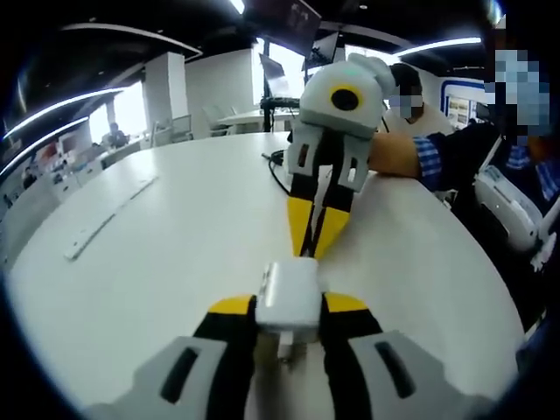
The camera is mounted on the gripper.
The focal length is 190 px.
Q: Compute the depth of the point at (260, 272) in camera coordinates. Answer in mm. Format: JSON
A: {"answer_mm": 146}
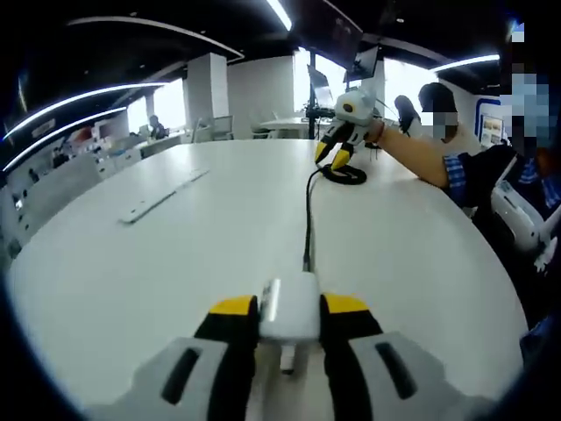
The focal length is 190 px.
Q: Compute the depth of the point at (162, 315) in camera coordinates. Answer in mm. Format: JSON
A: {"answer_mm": 109}
